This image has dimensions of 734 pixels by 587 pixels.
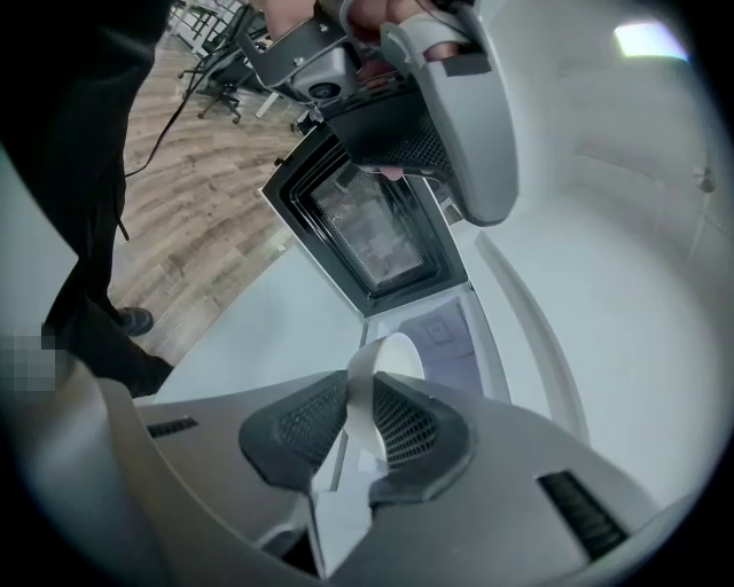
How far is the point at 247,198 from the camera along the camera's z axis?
3.573 feet

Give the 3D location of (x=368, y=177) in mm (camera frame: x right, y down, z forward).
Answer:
(6, -175, 240)

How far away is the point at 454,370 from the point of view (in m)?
0.447

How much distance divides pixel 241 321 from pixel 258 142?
2176 millimetres

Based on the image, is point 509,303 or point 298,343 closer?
point 298,343

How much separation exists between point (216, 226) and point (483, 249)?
8.662 feet

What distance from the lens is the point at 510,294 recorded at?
1320mm

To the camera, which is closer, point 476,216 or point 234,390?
point 476,216

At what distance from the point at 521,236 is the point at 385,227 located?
80.66 inches

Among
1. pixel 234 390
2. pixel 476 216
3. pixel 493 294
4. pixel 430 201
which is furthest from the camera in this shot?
pixel 493 294

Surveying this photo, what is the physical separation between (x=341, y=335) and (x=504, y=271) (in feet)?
6.274

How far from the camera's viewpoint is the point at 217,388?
144mm

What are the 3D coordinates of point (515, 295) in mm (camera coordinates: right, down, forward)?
(1365, 43, 1281)

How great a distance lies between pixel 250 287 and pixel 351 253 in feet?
0.614

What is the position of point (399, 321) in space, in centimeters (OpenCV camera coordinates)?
(7.9, 7.1, 38.4)

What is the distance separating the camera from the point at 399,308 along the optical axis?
37.0 centimetres

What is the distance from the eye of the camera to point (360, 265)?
1.123 ft

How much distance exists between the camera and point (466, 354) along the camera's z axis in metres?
0.440

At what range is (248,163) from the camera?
116.5cm

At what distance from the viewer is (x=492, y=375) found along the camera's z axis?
180 millimetres

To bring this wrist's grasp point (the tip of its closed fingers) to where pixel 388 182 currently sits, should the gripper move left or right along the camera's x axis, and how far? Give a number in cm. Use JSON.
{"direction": "right", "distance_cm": 4.2}

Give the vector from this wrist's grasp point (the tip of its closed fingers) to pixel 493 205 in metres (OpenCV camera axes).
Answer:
(0.070, -0.095, -0.038)

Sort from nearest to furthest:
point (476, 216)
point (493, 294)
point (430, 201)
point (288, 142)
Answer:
point (476, 216) < point (430, 201) < point (493, 294) < point (288, 142)

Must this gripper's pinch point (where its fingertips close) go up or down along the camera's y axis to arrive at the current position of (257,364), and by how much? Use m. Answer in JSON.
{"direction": "down", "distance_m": 0.043}

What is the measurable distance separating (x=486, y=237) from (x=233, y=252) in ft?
8.215

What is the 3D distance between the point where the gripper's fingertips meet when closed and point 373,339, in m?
0.264
